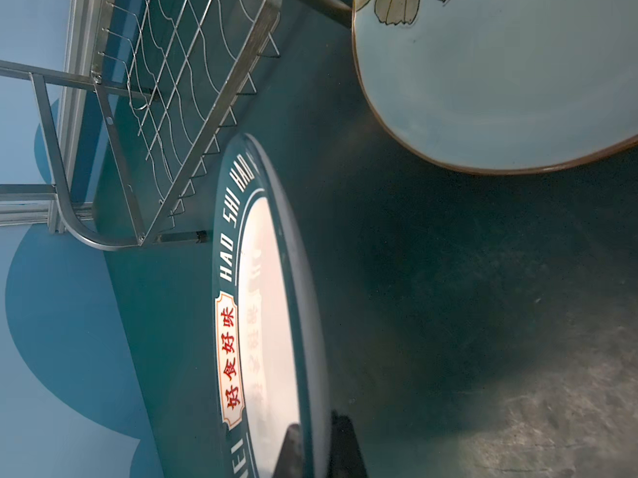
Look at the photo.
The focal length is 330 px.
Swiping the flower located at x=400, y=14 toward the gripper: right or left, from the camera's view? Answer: Left
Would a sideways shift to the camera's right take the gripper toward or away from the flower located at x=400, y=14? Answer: Toward
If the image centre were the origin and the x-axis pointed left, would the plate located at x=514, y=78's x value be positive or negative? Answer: Negative
